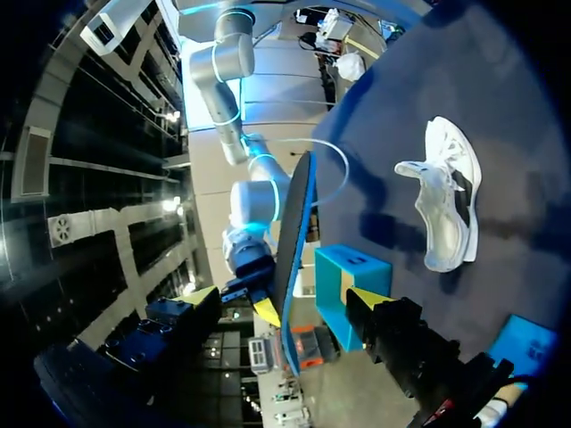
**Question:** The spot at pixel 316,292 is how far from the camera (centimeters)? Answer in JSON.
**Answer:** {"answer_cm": 82.8}

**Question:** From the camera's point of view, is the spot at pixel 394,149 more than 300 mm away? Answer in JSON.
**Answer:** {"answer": true}

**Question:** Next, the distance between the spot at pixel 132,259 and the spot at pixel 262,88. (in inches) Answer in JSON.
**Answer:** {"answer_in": 193.7}

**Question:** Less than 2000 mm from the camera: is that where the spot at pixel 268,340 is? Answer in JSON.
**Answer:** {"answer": false}

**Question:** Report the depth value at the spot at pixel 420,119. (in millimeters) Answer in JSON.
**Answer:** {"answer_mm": 312}

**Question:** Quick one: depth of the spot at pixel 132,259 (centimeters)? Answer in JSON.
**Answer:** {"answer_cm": 370.7}

